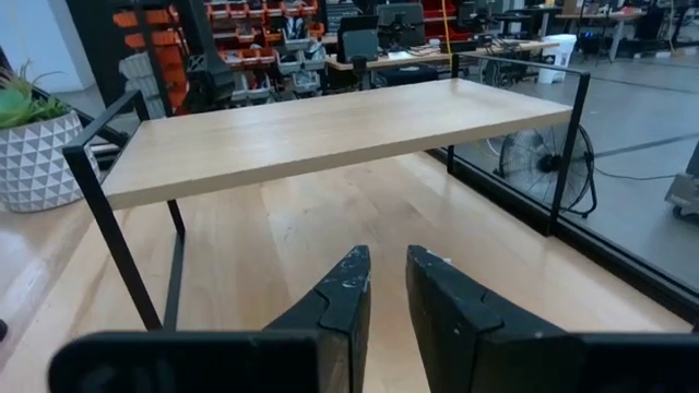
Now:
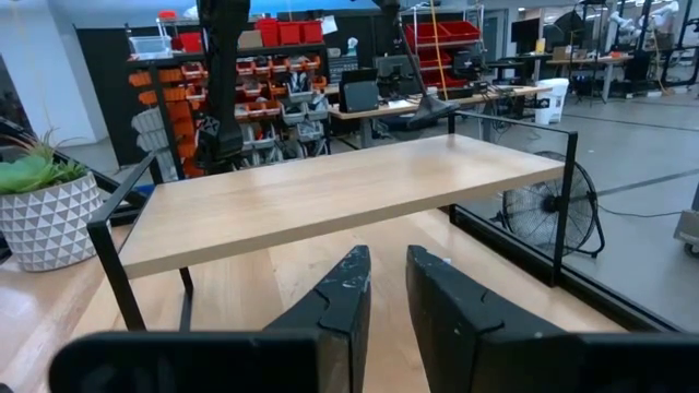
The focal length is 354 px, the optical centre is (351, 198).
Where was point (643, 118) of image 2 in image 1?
[649, 80]
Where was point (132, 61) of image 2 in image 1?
[116, 1]
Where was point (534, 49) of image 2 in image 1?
[544, 1]
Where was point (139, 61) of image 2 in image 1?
[123, 0]
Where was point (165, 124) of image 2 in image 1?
[154, 71]
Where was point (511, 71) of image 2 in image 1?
[518, 25]
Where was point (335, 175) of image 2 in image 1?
[332, 114]
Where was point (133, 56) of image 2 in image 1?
out of view
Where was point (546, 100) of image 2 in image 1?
[552, 57]
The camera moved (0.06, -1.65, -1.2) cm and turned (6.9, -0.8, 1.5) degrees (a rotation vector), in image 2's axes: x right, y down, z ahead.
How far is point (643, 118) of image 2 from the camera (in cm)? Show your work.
In image 1: (649, 80)
Lens distortion: small
Corrected for the turn = (649, 80) rotated by (-6.9, 0.8, -1.5) degrees = (645, 117)
Shift in x = 645 − 643 = 2 px, too small to triangulate
Depth ≈ 475.9 cm
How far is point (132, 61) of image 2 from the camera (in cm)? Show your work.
In image 1: (116, 1)
Lens distortion: small
Corrected for the turn = (116, 1) rotated by (-6.9, 0.8, -1.5) degrees = (131, 61)
Shift in x = 131 − 132 = -1 px, too small to triangulate
Depth ≈ 240.1 cm
